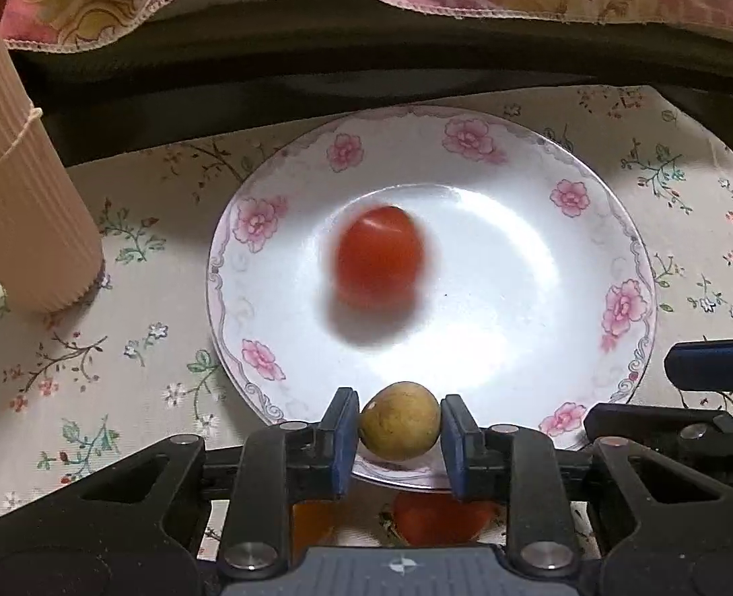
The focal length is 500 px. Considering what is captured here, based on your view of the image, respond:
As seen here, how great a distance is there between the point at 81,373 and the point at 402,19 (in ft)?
0.749

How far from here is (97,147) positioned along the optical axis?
0.783ft

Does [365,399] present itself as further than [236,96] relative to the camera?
No

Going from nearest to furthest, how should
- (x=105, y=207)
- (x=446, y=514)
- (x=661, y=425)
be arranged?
1. (x=661, y=425)
2. (x=446, y=514)
3. (x=105, y=207)

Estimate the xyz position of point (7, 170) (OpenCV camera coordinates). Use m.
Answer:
(-0.135, -0.046, 0.149)

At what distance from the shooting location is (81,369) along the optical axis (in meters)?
0.204

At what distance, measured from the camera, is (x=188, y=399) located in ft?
0.651

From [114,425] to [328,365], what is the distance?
9.7 centimetres

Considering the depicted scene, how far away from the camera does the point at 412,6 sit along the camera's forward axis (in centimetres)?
18.3

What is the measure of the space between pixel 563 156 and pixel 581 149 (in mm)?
50

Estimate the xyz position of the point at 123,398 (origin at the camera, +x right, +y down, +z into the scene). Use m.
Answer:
(-0.106, 0.043, 0.198)

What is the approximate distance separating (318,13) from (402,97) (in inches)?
2.43

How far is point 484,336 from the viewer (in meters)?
0.204

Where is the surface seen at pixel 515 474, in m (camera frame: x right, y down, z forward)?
(0.027, 0.032, 0.085)

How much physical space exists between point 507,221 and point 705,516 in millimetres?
191

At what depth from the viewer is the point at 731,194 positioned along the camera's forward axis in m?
0.254

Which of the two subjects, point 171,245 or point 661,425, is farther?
point 171,245

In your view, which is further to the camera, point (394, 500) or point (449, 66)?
point (449, 66)

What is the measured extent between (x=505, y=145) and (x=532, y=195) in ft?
0.093

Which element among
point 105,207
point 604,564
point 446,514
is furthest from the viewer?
point 105,207

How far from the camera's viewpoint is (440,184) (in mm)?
245

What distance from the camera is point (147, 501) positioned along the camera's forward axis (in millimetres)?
72

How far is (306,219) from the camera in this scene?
231 mm
